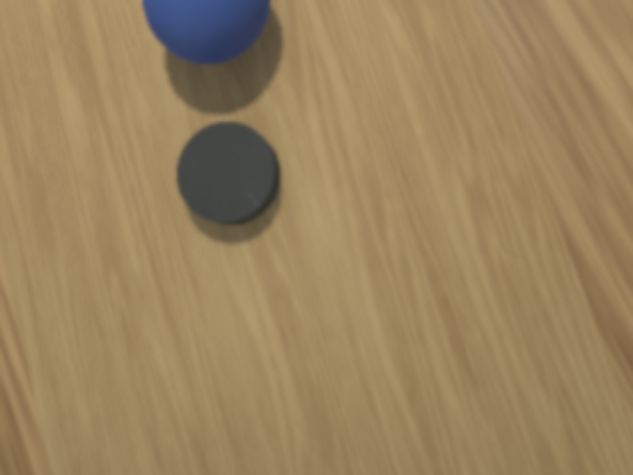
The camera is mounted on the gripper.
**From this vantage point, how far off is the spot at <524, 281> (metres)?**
I'd say 0.260 metres.

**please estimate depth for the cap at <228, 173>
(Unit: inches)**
Its depth is about 10.3 inches.

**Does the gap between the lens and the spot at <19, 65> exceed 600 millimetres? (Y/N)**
N.

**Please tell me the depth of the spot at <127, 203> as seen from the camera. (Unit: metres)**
Somewhere near 0.284 metres.

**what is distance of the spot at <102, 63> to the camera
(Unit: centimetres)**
The spot at <102, 63> sits about 29.0 centimetres away.

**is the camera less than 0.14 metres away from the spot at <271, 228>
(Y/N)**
N.

